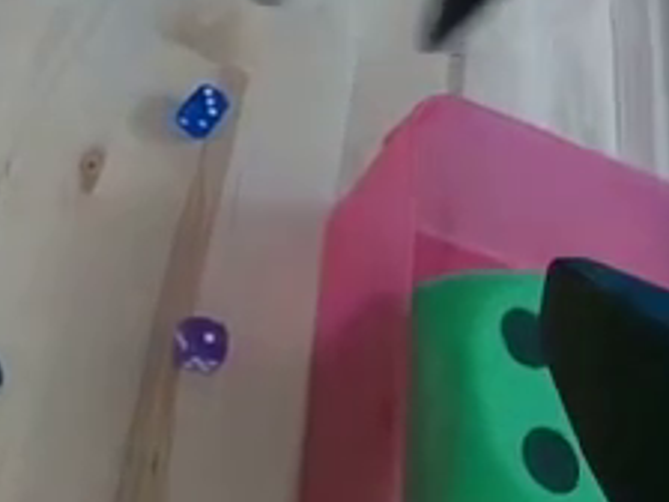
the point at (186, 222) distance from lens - 33.8 cm
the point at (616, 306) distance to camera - 10.3 cm
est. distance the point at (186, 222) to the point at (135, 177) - 2.4 cm
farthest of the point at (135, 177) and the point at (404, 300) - The point at (135, 177)
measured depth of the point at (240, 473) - 31.2 cm
